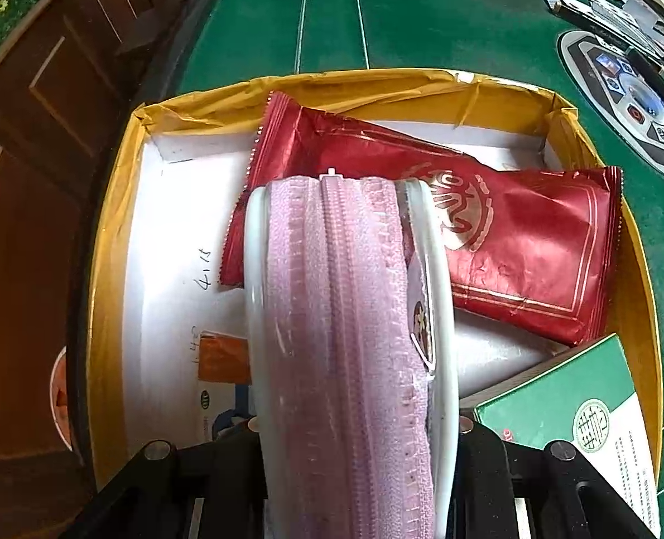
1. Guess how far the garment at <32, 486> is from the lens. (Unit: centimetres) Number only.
Not in view.
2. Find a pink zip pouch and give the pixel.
<356, 362>
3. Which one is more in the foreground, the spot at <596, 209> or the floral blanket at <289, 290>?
Not found.
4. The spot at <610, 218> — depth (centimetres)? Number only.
11.3
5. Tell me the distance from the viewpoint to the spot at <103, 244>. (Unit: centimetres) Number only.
11.5
